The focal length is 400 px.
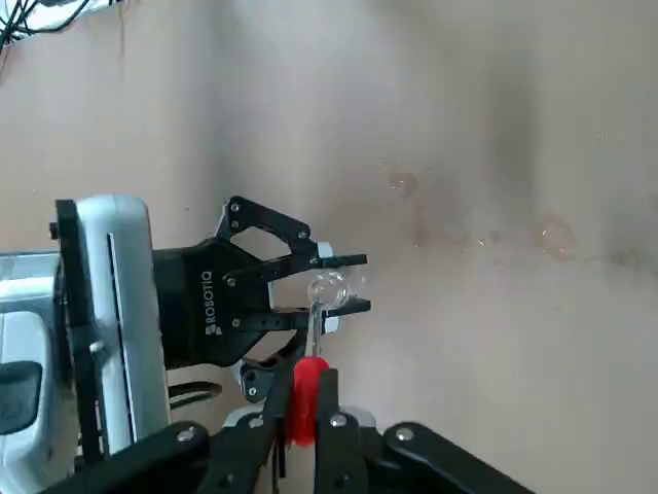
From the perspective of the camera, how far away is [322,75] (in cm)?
43.0

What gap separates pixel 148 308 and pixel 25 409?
74mm

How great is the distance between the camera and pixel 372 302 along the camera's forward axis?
16.39 inches

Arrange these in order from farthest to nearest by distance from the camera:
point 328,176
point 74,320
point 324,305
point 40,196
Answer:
point 40,196
point 328,176
point 324,305
point 74,320

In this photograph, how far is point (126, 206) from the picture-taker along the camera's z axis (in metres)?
0.154

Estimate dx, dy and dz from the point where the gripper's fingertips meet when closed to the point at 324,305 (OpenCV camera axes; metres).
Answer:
(0.005, -0.019, 0.093)

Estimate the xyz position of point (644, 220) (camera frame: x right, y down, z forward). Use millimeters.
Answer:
(254, -23, 320)

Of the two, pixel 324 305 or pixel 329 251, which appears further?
pixel 329 251

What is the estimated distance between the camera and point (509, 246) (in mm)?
361

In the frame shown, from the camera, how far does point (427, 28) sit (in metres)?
0.384

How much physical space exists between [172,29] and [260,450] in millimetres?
566

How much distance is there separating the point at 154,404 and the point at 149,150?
0.455 metres

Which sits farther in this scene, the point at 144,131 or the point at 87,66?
the point at 87,66

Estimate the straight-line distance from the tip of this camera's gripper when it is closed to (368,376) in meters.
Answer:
0.281

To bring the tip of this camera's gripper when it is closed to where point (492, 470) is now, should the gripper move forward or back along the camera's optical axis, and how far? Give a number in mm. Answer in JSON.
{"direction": "back", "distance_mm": 68}

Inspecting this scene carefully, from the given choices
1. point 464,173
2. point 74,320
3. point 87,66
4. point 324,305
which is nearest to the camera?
point 74,320

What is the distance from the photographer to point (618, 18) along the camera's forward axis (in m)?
0.323

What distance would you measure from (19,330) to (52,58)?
0.613 meters

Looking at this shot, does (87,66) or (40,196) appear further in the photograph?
(40,196)

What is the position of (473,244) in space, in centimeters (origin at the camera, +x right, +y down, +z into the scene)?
(13.5, -0.4, 37.4)

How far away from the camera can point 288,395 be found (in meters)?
0.129

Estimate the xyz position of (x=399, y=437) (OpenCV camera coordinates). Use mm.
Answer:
(18, 48, 100)

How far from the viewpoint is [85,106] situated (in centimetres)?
58.4

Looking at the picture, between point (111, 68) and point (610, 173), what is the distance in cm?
62.0

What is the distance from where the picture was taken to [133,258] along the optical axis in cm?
15.5

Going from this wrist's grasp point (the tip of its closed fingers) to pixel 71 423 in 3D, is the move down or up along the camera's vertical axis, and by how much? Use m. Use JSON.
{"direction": "down", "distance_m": 0.028}

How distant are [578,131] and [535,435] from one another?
27.2 cm
